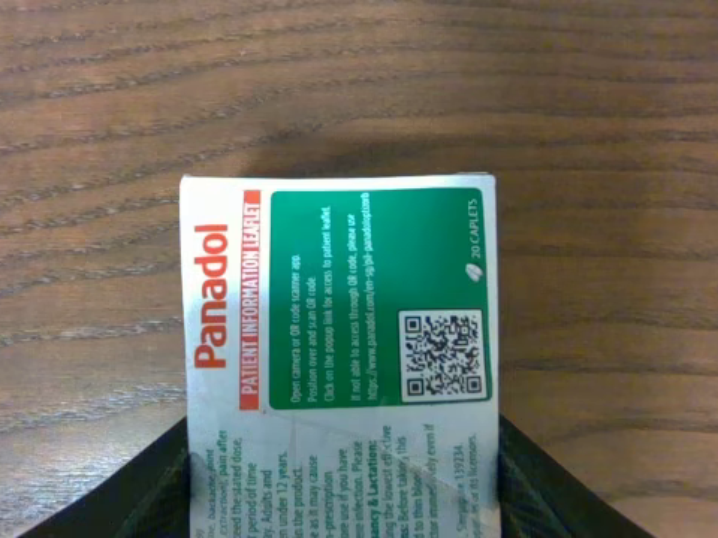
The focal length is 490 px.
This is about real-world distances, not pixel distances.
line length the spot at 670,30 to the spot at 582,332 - 72 mm
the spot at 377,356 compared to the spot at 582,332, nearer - the spot at 377,356
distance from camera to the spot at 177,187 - 102 mm
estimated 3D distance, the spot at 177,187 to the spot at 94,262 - 23 mm
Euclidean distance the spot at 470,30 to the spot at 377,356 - 78 mm
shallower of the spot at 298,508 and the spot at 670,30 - the spot at 298,508
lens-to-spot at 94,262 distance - 100 mm
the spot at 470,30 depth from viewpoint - 108 mm
